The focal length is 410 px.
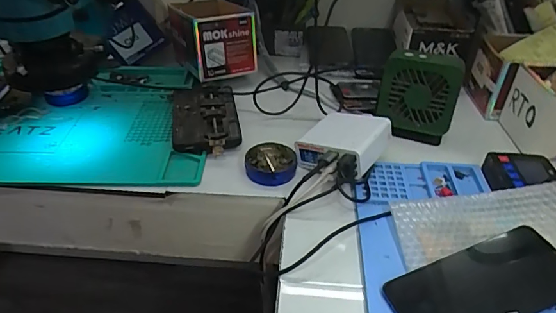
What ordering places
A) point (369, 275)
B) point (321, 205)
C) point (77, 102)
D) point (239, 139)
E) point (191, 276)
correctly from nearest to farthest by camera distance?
point (369, 275), point (321, 205), point (239, 139), point (77, 102), point (191, 276)

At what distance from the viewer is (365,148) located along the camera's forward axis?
0.464 metres

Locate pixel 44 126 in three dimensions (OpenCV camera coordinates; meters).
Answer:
(-0.316, -0.041, 0.561)

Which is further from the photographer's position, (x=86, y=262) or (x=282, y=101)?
(x=86, y=262)

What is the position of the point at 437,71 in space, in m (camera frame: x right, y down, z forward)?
(0.202, -0.107, 0.523)

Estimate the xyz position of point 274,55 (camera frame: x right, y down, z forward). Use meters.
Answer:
(-0.007, -0.191, 0.784)

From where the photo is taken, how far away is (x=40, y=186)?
474 mm

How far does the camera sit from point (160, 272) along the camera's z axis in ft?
4.225

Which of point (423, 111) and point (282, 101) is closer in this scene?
point (423, 111)

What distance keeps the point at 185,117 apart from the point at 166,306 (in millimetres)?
823

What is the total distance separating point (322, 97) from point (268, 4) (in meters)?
0.246

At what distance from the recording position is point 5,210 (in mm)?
509

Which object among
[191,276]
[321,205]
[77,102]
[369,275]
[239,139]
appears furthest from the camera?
[191,276]

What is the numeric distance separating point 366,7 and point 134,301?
3.344 feet

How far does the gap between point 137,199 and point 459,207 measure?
13.82 inches

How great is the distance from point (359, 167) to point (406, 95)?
14.8 centimetres

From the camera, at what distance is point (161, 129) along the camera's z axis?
0.569 metres

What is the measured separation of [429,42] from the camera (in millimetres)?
672

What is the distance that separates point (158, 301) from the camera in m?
1.209

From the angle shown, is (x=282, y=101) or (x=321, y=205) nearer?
(x=321, y=205)

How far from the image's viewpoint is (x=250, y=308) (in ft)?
3.894

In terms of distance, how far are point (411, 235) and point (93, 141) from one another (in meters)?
0.406

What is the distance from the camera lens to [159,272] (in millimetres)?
1284
